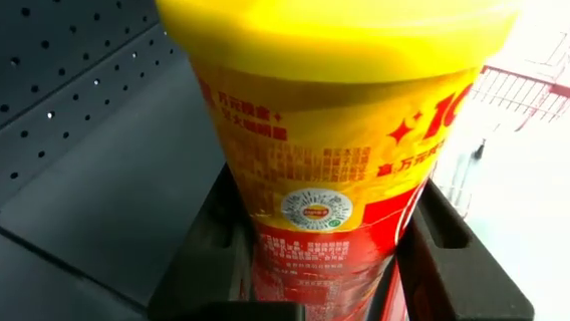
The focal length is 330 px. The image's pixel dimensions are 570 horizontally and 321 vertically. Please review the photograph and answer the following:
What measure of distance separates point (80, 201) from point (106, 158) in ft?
0.149

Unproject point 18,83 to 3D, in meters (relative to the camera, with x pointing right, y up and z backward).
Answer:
(-0.199, 0.058, -0.252)

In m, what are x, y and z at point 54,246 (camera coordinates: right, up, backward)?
(-0.172, -0.064, -0.250)

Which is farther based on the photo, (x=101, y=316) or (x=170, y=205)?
(x=170, y=205)

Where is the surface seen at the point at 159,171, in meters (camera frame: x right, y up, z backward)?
(-0.111, -0.009, -0.296)

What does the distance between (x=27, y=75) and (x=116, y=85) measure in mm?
86

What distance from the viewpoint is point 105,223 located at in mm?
263

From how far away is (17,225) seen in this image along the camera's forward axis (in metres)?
0.260

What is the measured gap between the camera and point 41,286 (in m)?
0.232

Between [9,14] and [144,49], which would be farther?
[144,49]

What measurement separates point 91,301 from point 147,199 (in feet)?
0.274

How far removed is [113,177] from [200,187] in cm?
7.7

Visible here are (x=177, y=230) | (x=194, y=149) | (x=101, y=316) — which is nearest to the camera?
(x=101, y=316)

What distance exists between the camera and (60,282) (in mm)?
234

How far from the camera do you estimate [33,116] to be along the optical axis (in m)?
0.269

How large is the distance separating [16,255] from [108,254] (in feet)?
0.218

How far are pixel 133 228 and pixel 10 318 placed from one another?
88 mm

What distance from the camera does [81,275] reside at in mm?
237

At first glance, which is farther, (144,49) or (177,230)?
(144,49)

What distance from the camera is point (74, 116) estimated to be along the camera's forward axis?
302mm

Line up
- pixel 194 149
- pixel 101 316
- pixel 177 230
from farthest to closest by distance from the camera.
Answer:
1. pixel 194 149
2. pixel 177 230
3. pixel 101 316

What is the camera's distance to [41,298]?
22.7 centimetres

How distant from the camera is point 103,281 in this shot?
0.769ft
